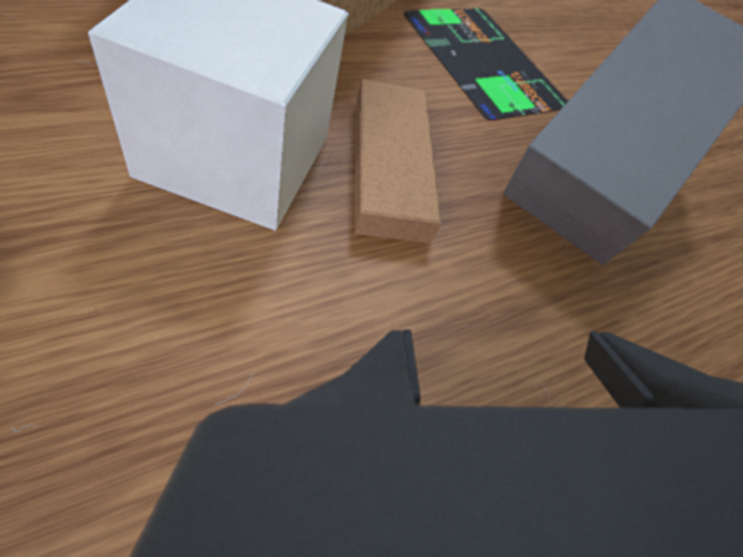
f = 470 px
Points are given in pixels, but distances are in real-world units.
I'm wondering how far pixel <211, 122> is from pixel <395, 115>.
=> about 3.1 inches
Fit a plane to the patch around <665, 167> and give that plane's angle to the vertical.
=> about 72°
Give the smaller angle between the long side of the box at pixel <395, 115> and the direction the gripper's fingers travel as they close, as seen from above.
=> about 89°
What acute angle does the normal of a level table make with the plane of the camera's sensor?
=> about 55°
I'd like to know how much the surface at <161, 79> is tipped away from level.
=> about 90°
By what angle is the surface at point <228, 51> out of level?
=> about 0°
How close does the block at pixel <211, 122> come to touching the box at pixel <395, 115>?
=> about 0.4 inches
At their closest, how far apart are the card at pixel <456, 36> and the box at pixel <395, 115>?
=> about 1.2 inches
